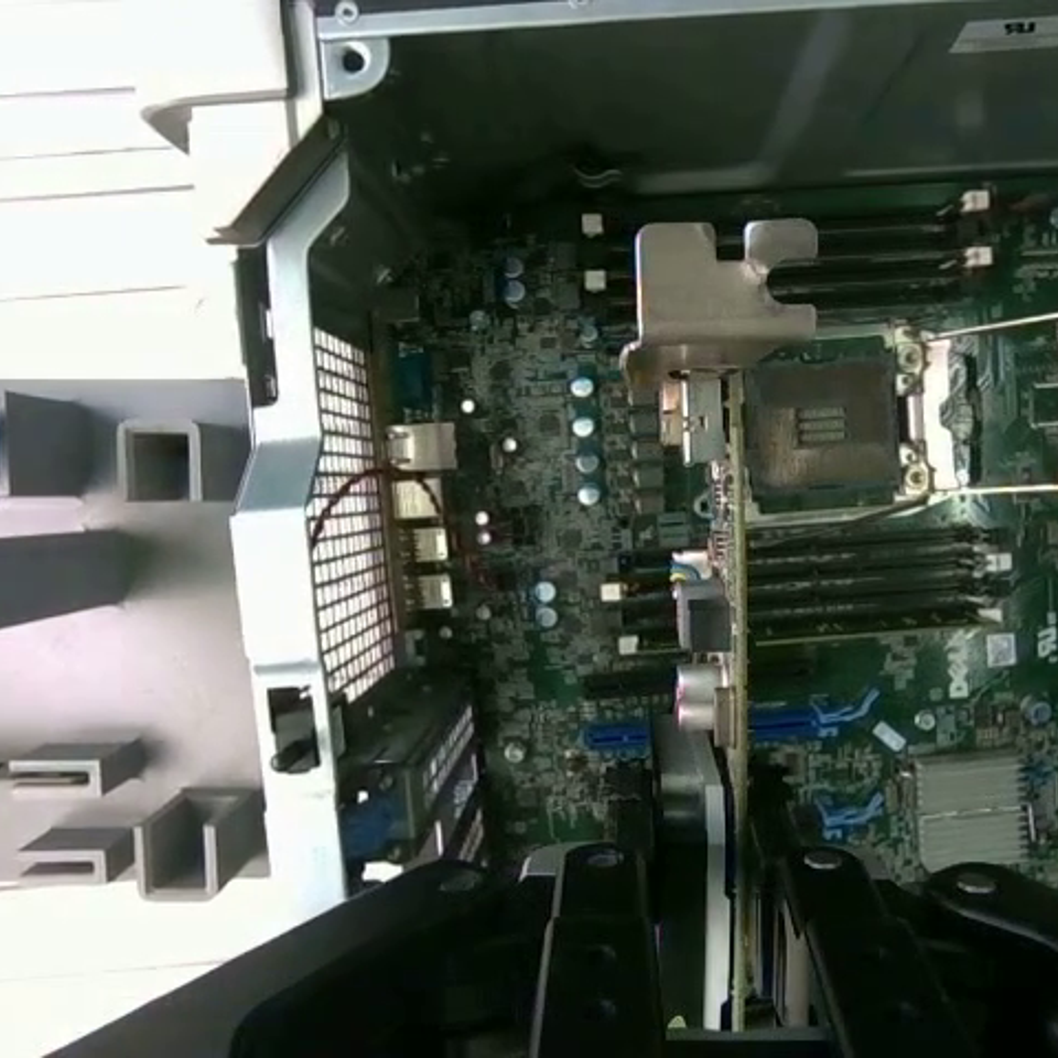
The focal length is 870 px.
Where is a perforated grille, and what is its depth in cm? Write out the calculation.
Pixel: (349, 552)
Opposite edges: (331, 337), (361, 690)
Apparent size = √((361 - 331)² + (690 - 337)²) = 354 px
Physical size ≈ 10.9 cm
Depth = focal length · physical size / apparent size = 870 · 10.9 / 354 = 26.8 cm
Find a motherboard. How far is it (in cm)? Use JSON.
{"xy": [955, 508], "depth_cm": 34.2}
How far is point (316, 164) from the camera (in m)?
0.197
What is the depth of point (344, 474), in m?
0.268
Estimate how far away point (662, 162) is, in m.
0.305
